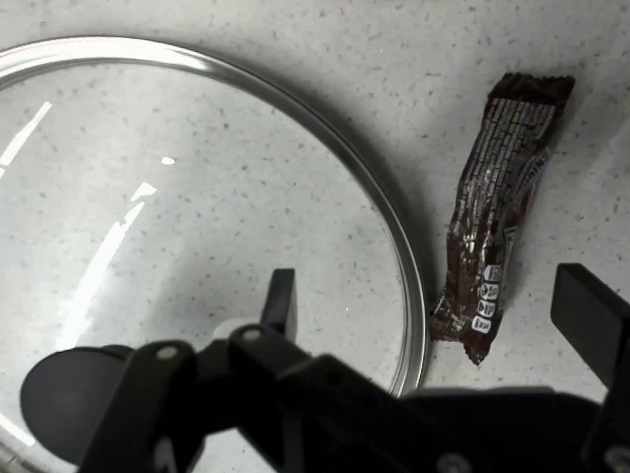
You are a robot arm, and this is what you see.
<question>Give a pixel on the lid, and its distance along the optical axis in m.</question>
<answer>(140, 132), 0.219 meters</answer>
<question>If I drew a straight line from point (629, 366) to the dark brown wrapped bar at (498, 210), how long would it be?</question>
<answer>~0.108 meters</answer>
